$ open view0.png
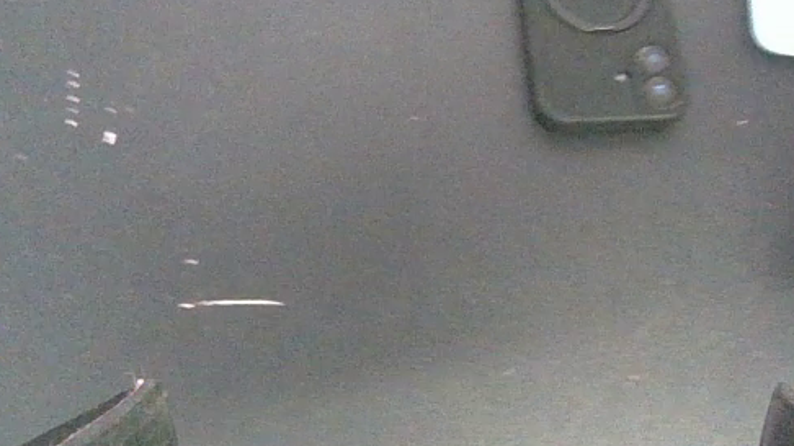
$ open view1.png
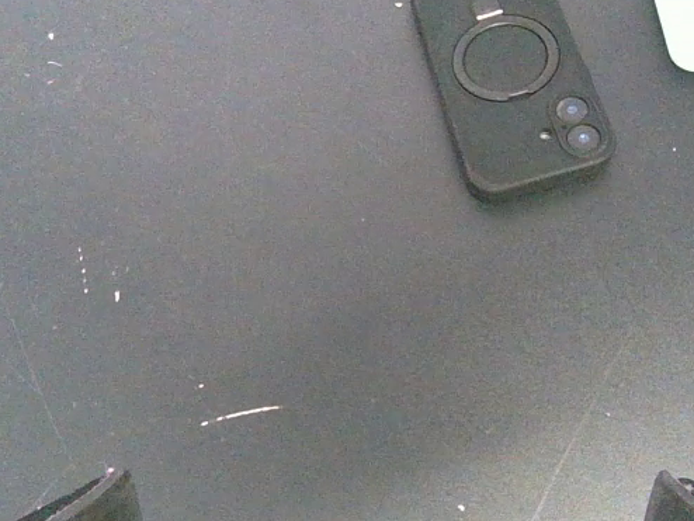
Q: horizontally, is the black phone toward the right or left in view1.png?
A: Right.
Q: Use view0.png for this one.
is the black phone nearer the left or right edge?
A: Right.
